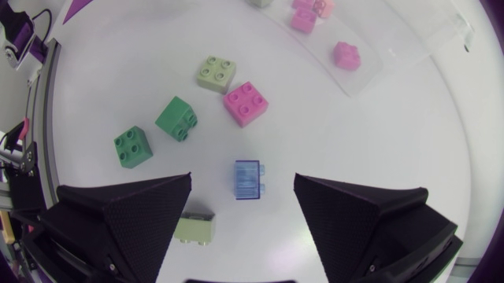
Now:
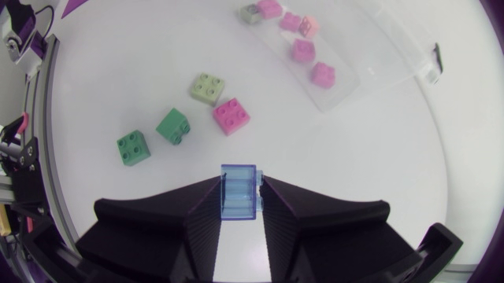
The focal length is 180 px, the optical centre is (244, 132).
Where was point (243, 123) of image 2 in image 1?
[261, 111]
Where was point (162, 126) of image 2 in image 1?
[163, 118]
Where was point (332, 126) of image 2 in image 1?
[361, 111]
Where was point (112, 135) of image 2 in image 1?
[111, 135]
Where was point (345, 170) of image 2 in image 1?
[378, 161]
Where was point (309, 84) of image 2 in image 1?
[332, 66]
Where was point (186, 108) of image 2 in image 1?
[192, 97]
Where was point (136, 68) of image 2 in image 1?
[136, 61]
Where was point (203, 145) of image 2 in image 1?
[214, 140]
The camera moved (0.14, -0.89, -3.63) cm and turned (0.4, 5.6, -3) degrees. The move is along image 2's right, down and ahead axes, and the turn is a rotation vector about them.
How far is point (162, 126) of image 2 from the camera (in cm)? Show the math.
Match in image 1: (163, 118)
Lens distortion: too large to triangulate
Estimated depth ≈ 17.3 cm
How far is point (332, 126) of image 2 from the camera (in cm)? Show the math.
Match in image 1: (361, 111)
Lens distortion: too large to triangulate
Estimated depth ≈ 24.3 cm
